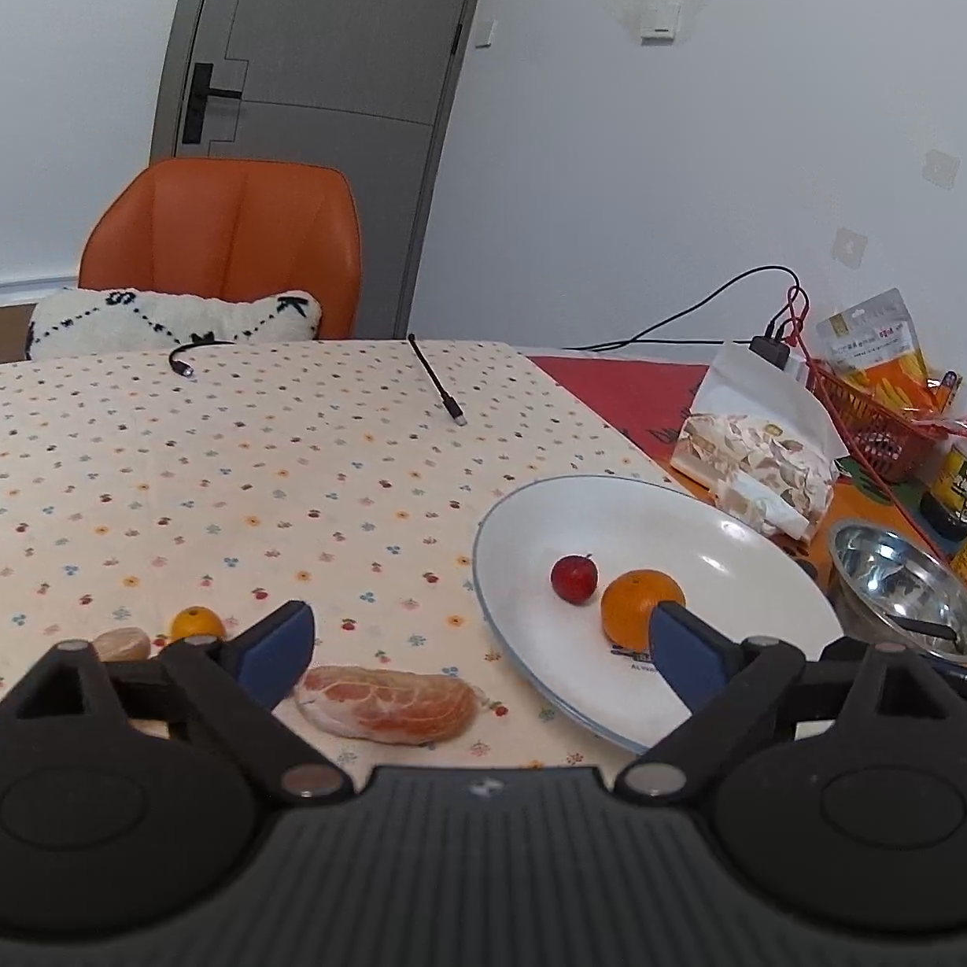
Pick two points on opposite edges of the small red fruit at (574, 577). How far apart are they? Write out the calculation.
Physical size ≈ 2.5 cm
Edge pixels: (563, 599), (585, 556)
Size in the image = √((585 − 563)² + (599 − 556)²) = 48 px
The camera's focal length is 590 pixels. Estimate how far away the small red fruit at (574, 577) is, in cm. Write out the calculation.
Depth = focal length × physical size / size in the image = 590 × 2.5 / 48 = 30.7 cm
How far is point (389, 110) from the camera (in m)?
1.503
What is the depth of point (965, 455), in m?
0.535
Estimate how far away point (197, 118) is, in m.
1.231
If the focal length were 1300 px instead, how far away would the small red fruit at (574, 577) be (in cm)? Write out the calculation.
Depth = focal length × physical size / size in the image = 1300 × 2.5 / 48 = 67.7 cm
